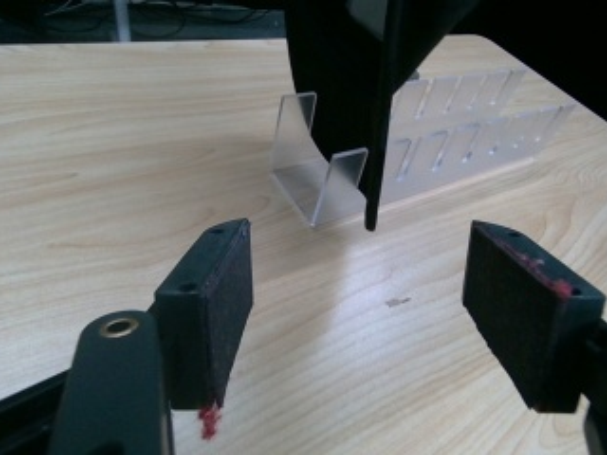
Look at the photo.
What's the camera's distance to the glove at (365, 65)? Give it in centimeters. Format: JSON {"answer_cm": 24.9}
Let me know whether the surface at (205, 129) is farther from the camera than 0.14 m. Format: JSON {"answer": true}
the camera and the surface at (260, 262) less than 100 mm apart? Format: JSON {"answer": false}
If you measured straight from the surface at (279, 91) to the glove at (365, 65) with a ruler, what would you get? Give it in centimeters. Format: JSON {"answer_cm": 17.3}
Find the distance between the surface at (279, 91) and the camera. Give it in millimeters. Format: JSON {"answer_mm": 407}
